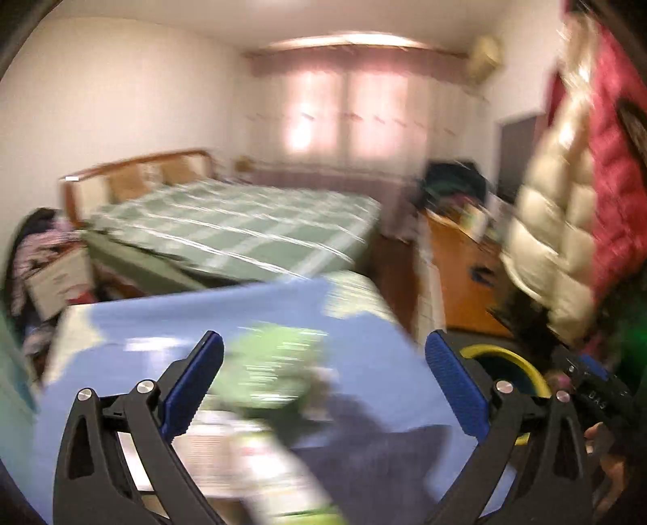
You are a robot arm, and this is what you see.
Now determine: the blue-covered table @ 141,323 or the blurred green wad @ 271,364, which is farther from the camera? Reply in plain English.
In this photo, of the blue-covered table @ 141,323 and the blurred green wad @ 271,364, the more distant one is the blue-covered table.

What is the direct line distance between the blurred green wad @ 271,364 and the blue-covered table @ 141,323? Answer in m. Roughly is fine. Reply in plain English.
A string stretched from the blurred green wad @ 271,364 to the blue-covered table @ 141,323 would measure 0.3 meters.

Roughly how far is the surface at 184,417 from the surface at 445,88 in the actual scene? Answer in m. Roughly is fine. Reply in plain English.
The segment joining the surface at 184,417 and the surface at 445,88 has a length of 3.5 meters.

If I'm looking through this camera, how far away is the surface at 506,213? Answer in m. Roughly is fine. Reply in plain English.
The camera sees the surface at 506,213 at a depth of 1.5 meters.

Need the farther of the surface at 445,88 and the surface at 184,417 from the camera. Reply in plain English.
Of the surface at 445,88 and the surface at 184,417, the camera is farther from the surface at 445,88.

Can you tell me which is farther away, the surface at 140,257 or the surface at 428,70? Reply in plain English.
Between the surface at 140,257 and the surface at 428,70, the more distant from the lens is the surface at 428,70.

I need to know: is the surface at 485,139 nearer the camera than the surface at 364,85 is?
yes

